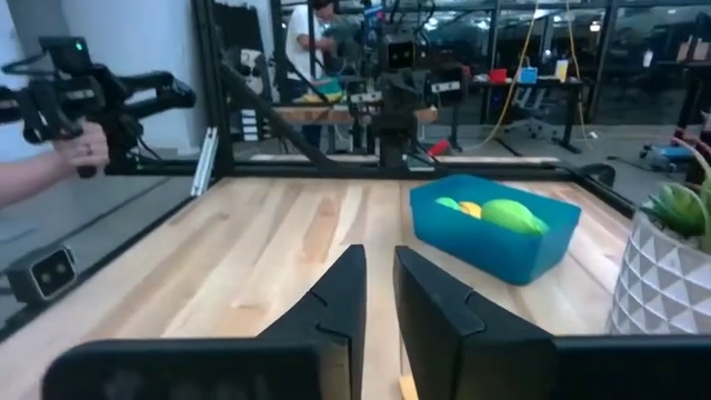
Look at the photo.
Operator: Is the blue container at [512, 255] found on the right side of the jaws from the camera's view? Reply YES or NO.
Robot: YES.
Operator: How far does the hand need to go straight ahead to be even with the blue container at [512, 255] in cm?
Robot: 25.1
